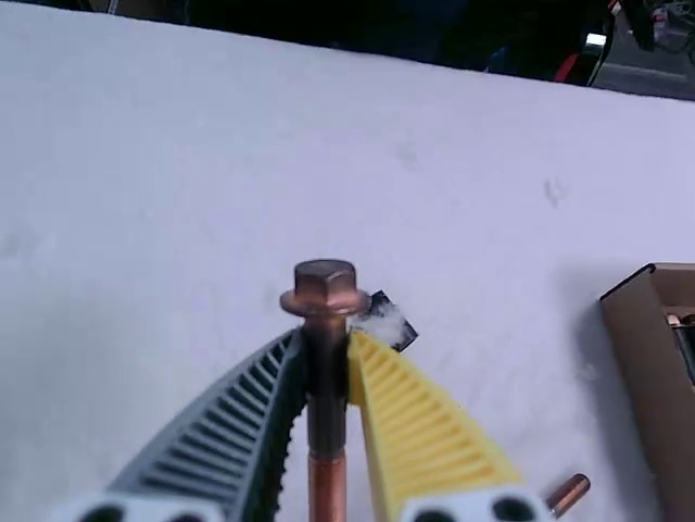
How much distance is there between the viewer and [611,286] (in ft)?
1.298

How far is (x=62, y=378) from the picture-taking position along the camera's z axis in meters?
0.305

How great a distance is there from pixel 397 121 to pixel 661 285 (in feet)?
0.831

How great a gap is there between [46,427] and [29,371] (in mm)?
39

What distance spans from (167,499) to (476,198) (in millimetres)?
386

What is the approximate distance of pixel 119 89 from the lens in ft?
1.403

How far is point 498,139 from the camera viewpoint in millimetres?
463

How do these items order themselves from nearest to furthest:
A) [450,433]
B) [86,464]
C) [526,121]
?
[450,433] < [86,464] < [526,121]

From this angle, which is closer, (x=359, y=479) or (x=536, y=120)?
(x=359, y=479)

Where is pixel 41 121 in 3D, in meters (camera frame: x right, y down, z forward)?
(-0.251, -0.115, 0.400)

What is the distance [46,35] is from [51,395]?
0.341 m

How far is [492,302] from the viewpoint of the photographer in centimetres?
37.2

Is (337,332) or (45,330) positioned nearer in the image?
(337,332)

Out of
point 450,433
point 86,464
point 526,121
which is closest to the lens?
point 450,433

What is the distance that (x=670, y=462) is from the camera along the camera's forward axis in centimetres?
30.7

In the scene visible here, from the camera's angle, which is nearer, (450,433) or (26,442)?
(450,433)

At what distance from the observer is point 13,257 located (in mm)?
341

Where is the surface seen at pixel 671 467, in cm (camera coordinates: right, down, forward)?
(20.2, 12.8, 30.6)

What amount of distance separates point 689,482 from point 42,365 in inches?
15.80

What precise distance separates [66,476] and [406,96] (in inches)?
15.95

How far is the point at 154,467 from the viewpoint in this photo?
8.1 cm

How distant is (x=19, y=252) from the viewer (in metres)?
0.343

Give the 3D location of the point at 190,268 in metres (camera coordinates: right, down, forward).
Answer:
(-0.114, 0.004, 0.352)
